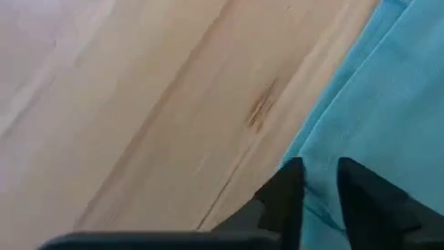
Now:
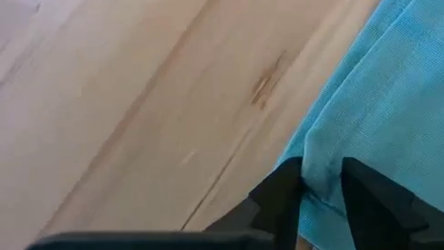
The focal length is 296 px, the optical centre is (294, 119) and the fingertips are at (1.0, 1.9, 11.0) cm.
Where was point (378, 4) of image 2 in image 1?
[362, 30]
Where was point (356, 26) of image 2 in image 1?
[342, 52]
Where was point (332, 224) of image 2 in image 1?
[329, 236]
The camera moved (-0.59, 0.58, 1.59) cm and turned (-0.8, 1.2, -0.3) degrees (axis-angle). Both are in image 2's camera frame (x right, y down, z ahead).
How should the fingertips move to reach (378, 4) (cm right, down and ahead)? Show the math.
Same point in image 1: (362, 30)
Lens distortion: small
With the camera's turn undone = (362, 30) rotated by (0.8, -1.2, 0.3) degrees = (356, 26)
Parallax in x = 356 - 378 = -22 px
Pixels from centre = 356 - 294 = 62 px
Depth = (focal length * move right - pixels from centre * move ahead) / parallax = (296 * (-0.59) - 62 * 1.59) / (-22) = (-174.64 - 98.58) / (-22) = -273.22 / (-22) = 12.4 cm
Right of the camera = (x - centre x) * depth / focal length = (378 - 294) * 12.4 / 296 = 3.5 cm
Down from the camera = (y - centre y) * depth / focal length = (4 - 119) * 12.4 / 296 = -4.8 cm
From the fingertips = (right, down, depth) - fingertips = (3.5, -4.8, 12.4) - (1.0, 1.9, 11.0) = (2.5, -6.7, 1.4) cm
Between the fingers? no
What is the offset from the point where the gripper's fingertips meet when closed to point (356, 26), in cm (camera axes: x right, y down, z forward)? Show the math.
Same point in image 1: (342, 52)
Lens distortion: small
With the camera's turn undone = (342, 52) rotated by (0.8, -1.2, 0.3) degrees = (336, 48)
Parallax in y = 48 - 26 = 22 px
Pixels from centre = 48 - 119 = -71 px
Depth = (focal length * move down - pixels from centre * move ahead) / parallax = (296 * 0.58 - (-71) * 1.59) / 22 = (171.68 - (-112.89)) / 22 = 284.57 / 22 = 12.9 cm
Right of the camera = (x - centre x) * depth / focal length = (356 - 294) * 12.9 / 296 = 2.7 cm
Down from the camera = (y - centre y) * depth / focal length = (26 - 119) * 12.9 / 296 = -4.1 cm
From the fingertips = (right, down, depth) - fingertips = (2.7, -4.1, 12.9) - (1.0, 1.9, 11.0) = (1.7, -6.0, 1.9) cm
Between the fingers? no
